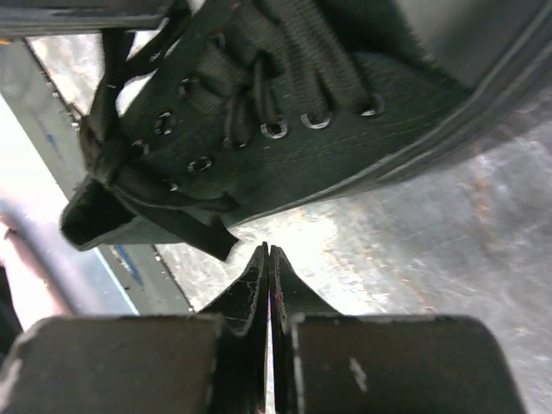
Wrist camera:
Q: Compute the distance from the fingertips to the shoe located at (293, 147).
A: 5.4 centimeters
